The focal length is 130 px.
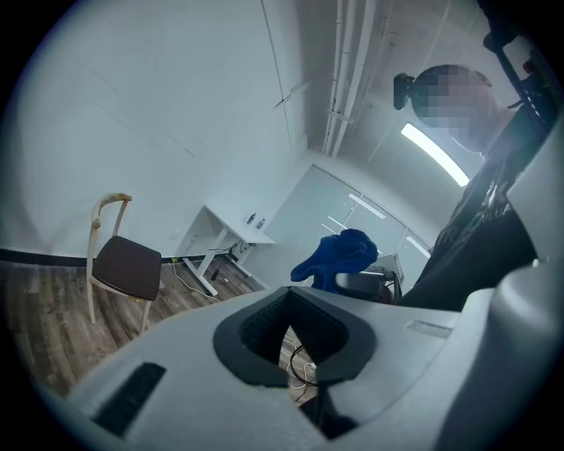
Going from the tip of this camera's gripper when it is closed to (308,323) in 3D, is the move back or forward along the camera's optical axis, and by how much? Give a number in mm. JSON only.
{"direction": "back", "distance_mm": 31}

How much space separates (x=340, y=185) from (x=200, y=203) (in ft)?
7.44

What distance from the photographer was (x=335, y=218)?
2.28 m

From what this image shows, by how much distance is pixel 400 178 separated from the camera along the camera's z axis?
212.0cm

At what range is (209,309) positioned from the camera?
0.221 feet

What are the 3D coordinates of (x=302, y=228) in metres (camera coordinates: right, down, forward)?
(0.314, 0.077, 2.335)

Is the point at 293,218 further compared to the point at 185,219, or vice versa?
the point at 293,218

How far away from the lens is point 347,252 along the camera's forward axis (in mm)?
150

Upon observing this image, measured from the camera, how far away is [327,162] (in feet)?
7.93

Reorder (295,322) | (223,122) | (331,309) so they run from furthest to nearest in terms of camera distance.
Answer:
(223,122) → (295,322) → (331,309)

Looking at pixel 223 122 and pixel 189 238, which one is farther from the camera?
pixel 189 238

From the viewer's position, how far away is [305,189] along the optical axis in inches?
95.25

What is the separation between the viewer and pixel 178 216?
3.368ft

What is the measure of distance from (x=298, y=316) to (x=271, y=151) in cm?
189.2

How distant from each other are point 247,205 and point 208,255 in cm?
94.5

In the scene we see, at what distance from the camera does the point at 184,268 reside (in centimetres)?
128.8

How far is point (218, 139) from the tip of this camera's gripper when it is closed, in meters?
1.25

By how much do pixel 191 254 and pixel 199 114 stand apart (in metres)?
1.49

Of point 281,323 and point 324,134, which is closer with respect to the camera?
point 281,323

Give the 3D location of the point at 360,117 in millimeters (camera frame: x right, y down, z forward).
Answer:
(1253, -1770, 1665)

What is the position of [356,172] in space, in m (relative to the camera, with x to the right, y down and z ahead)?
(1.393, -1.019, 2.315)

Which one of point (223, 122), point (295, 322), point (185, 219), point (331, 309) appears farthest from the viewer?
point (185, 219)

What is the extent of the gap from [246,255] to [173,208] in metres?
1.57

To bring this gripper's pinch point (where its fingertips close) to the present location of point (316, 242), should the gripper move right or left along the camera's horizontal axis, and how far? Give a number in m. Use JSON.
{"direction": "right", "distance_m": 0.548}

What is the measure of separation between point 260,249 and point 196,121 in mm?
2075

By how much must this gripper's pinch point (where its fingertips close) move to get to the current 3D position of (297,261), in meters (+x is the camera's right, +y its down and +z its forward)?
(0.209, 0.598, 2.167)

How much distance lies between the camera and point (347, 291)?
141mm
